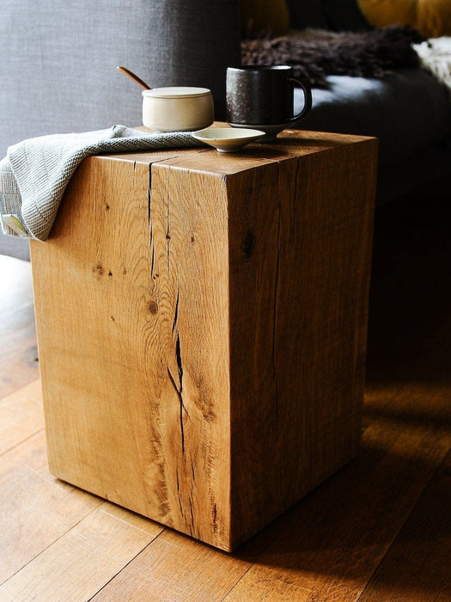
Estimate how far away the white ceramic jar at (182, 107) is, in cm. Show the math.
Opposite edges: (141, 109), (214, 109)
Actual span parallel to the image plane: about 9.0 cm
Apparent span = 214 - 141 = 73 px
Focal length: about 800 px
Distance = focal length * actual span / apparent span = 800 * 9.0 / 73 = 98.6 cm
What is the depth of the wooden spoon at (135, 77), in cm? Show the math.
Opposite edges: (118, 65), (150, 90)
Actual span parallel to the image plane: about 5.2 cm
Apparent span = sqrt((150 - 118)^2 + (90 - 65)^2) = 41 px
Distance = focal length * actual span / apparent span = 800 * 5.2 / 41 = 101.5 cm
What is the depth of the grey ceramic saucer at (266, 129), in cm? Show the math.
Opposite edges: (227, 123), (288, 125)
Actual span parallel to the image plane: about 7.4 cm
Apparent span = sqrt((288 - 227)^2 + (125 - 123)^2) = 61 px
Distance = focal length * actual span / apparent span = 800 * 7.4 / 61 = 97.0 cm
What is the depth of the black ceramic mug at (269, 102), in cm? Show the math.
Opposite edges: (225, 103), (312, 102)
Actual span parallel to the image plane: about 10.5 cm
Apparent span = sqrt((312 - 225)^2 + (103 - 102)^2) = 87 px
Distance = focal length * actual span / apparent span = 800 * 10.5 / 87 = 96.6 cm
